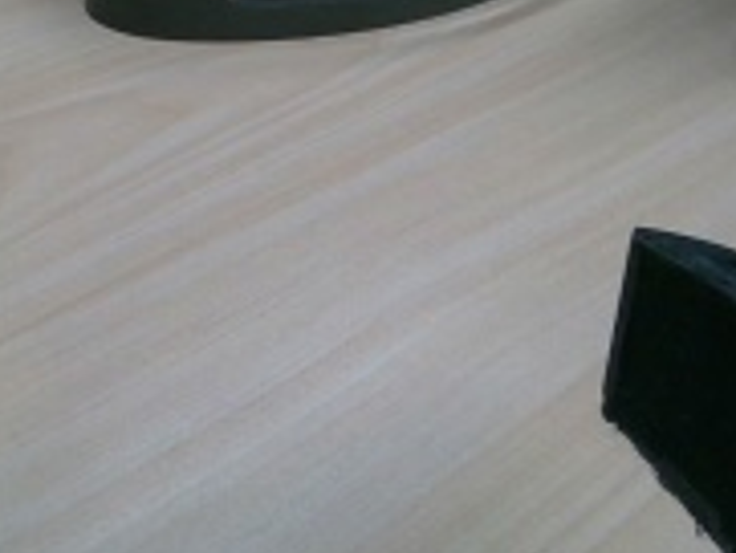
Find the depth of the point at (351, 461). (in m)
That's 0.191 m.
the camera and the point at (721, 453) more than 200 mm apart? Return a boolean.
false
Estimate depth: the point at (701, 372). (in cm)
That's 9.3 cm.
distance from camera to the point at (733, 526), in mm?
Its depth is about 91 mm.
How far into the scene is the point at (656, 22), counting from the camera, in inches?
It's about 13.6 in away.
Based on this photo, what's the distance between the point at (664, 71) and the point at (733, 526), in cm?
That's roughly 25.7 cm.
